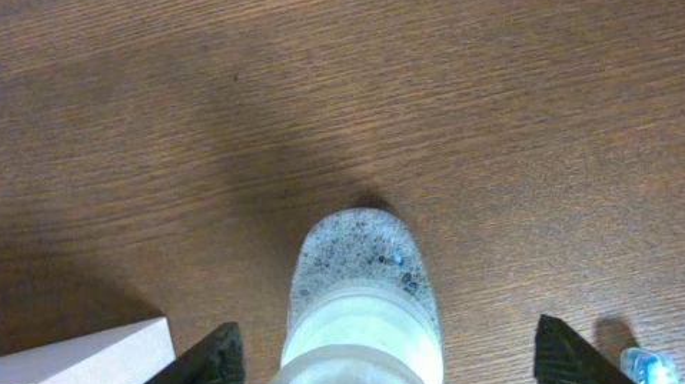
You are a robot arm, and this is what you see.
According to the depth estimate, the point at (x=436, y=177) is 24 cm from the camera.
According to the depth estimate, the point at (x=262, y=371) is 25 cm from the camera.
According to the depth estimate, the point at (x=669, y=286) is 23 cm from the camera.
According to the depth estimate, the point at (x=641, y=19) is 23 cm from the camera.
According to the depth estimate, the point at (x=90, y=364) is 19 cm from the camera.
